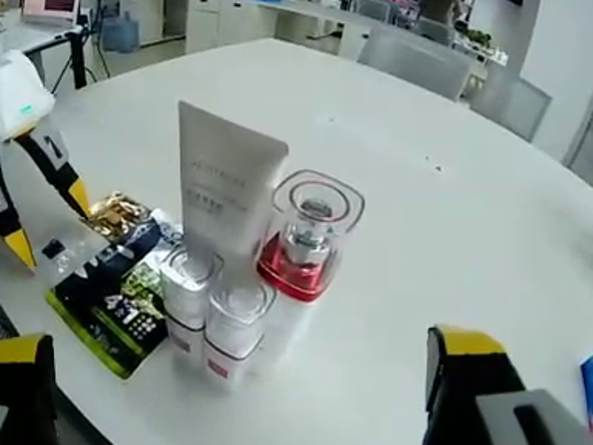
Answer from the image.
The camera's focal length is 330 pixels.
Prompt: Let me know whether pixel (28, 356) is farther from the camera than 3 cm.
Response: yep

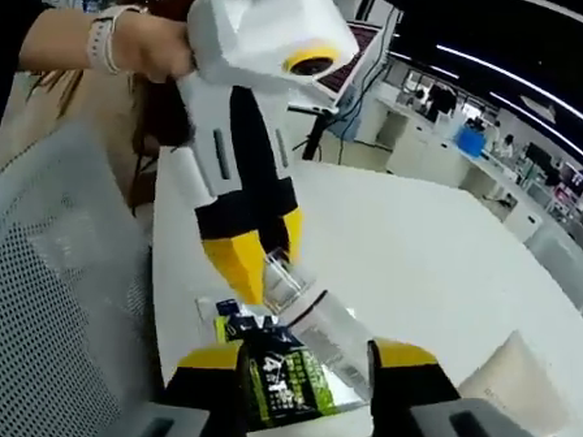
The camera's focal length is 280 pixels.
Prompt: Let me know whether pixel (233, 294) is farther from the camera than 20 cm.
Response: yep

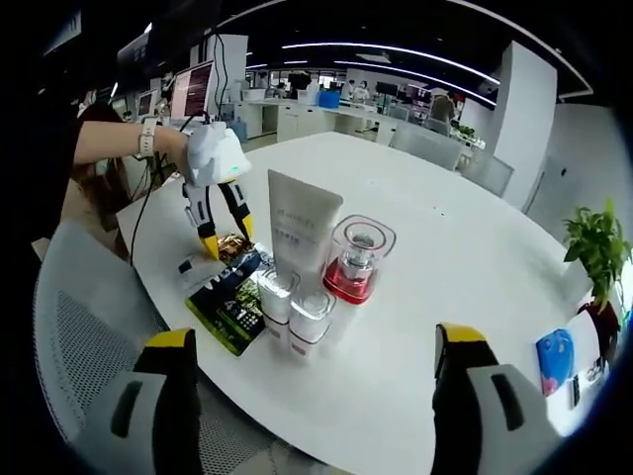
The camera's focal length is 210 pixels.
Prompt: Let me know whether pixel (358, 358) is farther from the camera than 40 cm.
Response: nope

